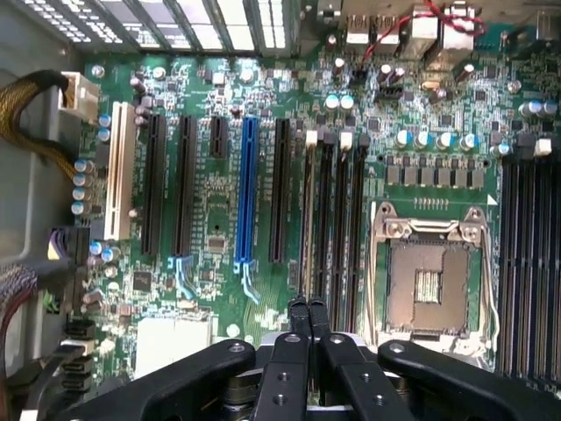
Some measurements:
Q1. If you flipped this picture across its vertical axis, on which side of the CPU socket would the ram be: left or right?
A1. Right.

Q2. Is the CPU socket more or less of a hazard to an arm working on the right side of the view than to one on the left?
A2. More.

